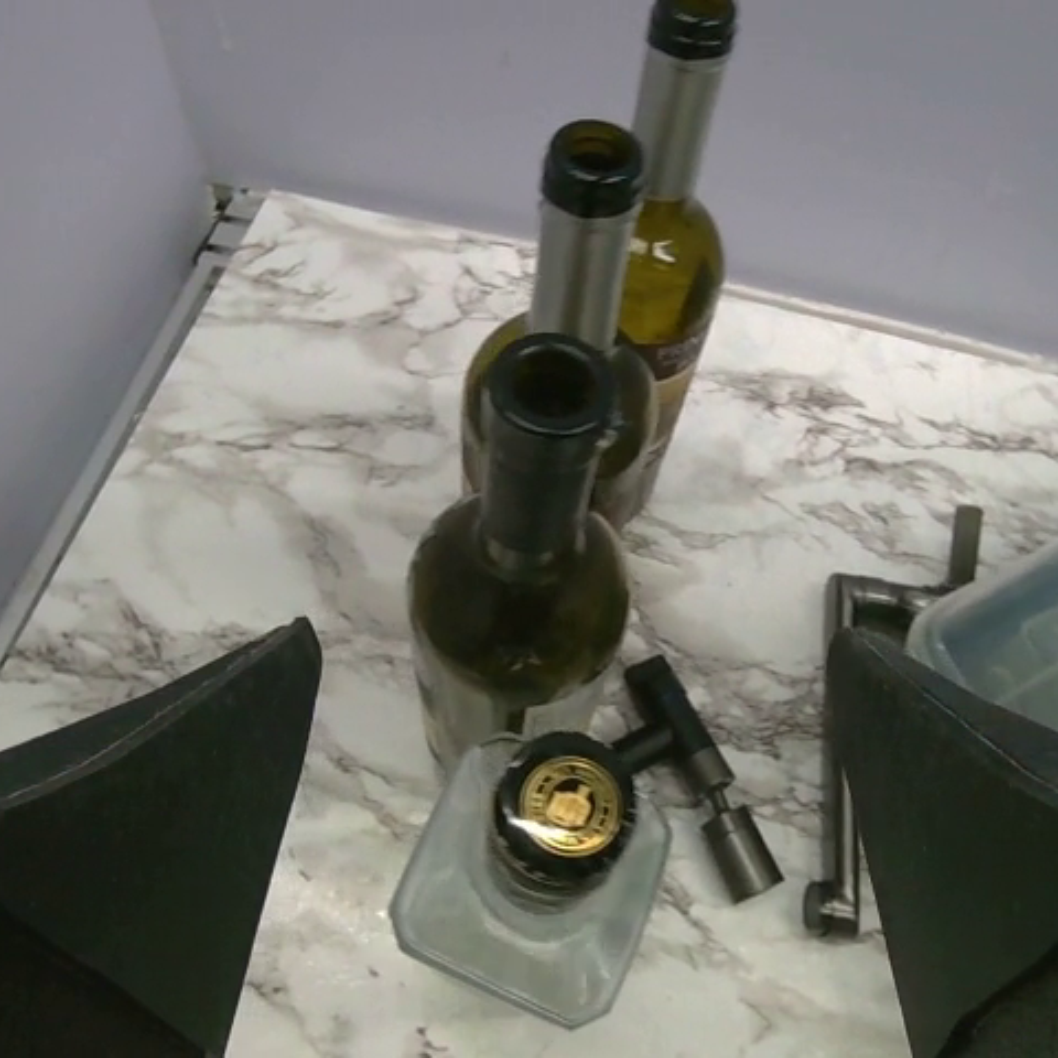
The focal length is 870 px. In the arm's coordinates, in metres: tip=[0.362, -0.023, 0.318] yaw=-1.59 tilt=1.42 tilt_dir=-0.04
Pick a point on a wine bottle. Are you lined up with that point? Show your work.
Wine bottle: at (675, 274)
Going straight down, the gripper lands at: (497, 906)
Offset right in the image ≈ 0.049 m
Offset up in the image ≈ 0.210 m
Image right, in the arm's axes = (cos(yaw), sin(yaw)) = (cos(-1.59), sin(-1.59)) = (-0.019, -1.000)
Image up, in the arm's axes = (-sin(yaw), cos(yaw)) = (1.000, -0.019)
Move = offset right × image right + offset up × image up = 0.049 × (-0.019, -1.000) + 0.210 × (1.000, -0.019) = (0.209, -0.053) m
Goal = tip + move = (0.362, -0.023) + (0.209, -0.053) = (0.571, -0.076) m
Distance to move = √(0.209² + (-0.053)²) = 0.216 m
Lined up (within 0.02 m)? 0.216 ≥ 0.02, so no
